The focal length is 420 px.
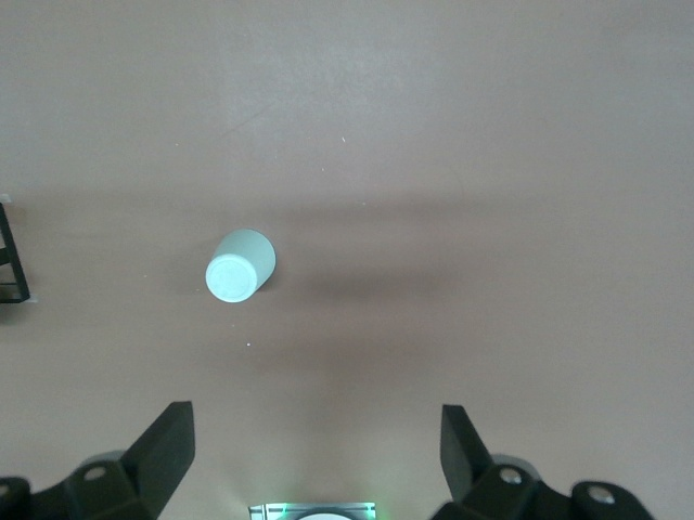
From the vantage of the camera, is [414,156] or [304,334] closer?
[414,156]

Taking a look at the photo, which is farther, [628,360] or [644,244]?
[628,360]

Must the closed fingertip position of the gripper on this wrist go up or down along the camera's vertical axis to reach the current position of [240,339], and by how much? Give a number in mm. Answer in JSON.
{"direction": "down", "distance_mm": 46}

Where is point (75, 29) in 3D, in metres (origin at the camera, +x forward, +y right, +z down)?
(0.456, -0.301, -0.255)

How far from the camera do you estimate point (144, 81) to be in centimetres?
47.2

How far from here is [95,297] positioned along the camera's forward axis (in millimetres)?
550

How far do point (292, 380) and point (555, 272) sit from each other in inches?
15.07

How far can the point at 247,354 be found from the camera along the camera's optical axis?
576 mm

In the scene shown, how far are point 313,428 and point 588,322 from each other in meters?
0.411

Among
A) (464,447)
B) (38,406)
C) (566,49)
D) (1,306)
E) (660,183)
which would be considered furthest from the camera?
(38,406)

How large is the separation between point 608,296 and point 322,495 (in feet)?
1.673

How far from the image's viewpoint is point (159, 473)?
12.3cm

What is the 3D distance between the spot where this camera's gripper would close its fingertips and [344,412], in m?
0.467

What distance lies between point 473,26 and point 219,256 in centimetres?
37.3

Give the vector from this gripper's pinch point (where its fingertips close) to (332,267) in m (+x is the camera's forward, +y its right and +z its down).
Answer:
(0.375, -0.011, -0.053)

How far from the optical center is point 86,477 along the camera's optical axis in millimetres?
106

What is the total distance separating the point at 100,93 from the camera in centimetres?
47.6

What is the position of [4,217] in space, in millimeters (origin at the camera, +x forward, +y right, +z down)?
(516, -428, -55)

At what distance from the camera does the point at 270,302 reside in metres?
0.553

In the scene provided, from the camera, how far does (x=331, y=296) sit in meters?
0.551

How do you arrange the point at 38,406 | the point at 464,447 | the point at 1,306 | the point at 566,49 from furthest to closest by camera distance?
the point at 38,406 > the point at 1,306 > the point at 566,49 > the point at 464,447

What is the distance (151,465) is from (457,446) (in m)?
0.089

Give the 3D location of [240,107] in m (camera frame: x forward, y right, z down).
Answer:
(0.481, -0.126, -0.177)

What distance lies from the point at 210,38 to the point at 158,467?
0.467 metres

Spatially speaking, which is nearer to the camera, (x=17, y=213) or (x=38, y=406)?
(x=17, y=213)

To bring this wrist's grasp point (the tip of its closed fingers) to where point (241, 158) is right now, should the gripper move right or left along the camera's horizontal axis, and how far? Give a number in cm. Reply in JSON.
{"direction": "left", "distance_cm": 11.8}

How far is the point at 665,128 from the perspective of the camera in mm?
489
